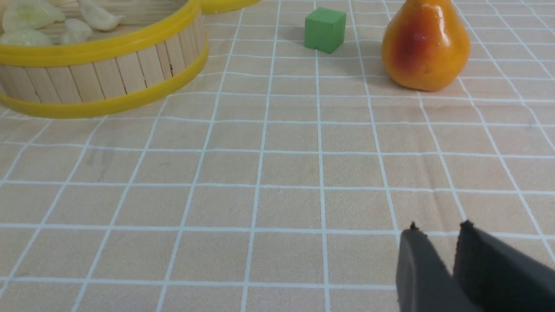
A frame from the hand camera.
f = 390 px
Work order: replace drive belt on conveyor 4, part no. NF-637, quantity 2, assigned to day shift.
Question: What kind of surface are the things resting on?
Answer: They are on a flat, light brownish surface marked with a grid of white lines.

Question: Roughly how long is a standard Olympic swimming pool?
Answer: 50 metres

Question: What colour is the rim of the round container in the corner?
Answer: The rim of the round container is yellow.

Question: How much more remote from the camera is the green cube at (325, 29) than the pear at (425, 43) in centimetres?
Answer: 8.0 cm more distance.

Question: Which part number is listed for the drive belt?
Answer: NF-637

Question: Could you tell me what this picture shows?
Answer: A tabletop with a white grid pattern holds a yellow-rimmed round container with pale pieces in it, a small green cube and a shiny orange-yellow pear-like object, with part of a dark gripper at the lower right.

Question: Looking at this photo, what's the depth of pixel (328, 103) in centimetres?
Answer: Depth: 37.7 cm.

